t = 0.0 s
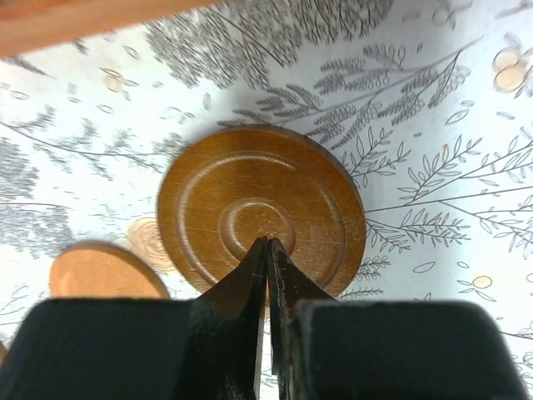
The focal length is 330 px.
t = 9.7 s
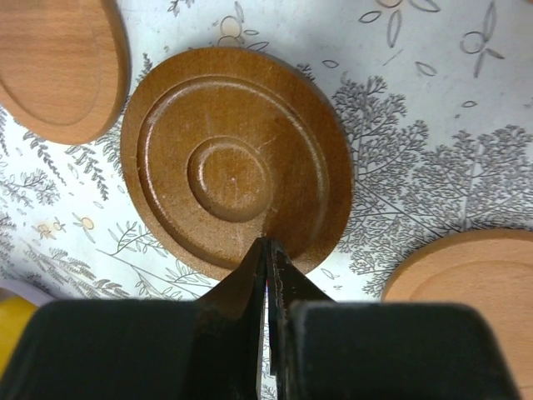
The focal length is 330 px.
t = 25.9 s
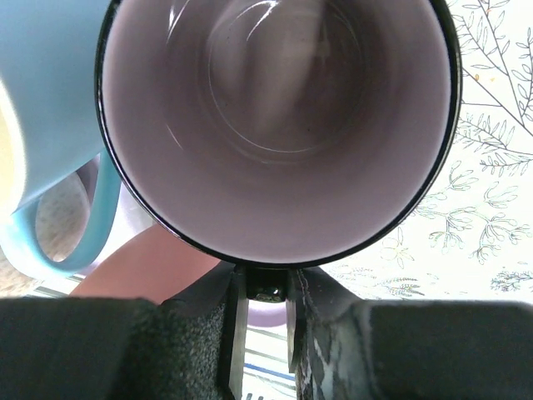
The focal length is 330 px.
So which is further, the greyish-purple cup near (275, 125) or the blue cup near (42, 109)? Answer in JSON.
{"answer": "greyish-purple cup"}
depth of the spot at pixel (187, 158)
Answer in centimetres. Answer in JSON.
{"answer_cm": 11.8}
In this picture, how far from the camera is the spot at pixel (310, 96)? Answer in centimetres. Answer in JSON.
{"answer_cm": 15.1}
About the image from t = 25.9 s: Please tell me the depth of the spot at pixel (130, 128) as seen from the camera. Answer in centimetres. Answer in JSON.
{"answer_cm": 9.2}
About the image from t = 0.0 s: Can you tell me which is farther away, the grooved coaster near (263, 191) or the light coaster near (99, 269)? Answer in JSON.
{"answer": "light coaster"}
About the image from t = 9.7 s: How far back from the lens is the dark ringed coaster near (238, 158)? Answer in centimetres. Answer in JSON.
{"answer_cm": 14.2}
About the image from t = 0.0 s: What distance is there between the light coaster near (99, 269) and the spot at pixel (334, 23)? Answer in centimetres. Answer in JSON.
{"answer_cm": 19.3}
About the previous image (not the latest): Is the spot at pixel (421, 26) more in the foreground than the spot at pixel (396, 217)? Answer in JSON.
{"answer": true}
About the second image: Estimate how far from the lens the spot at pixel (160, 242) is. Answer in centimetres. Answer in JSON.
{"answer_cm": 16.9}
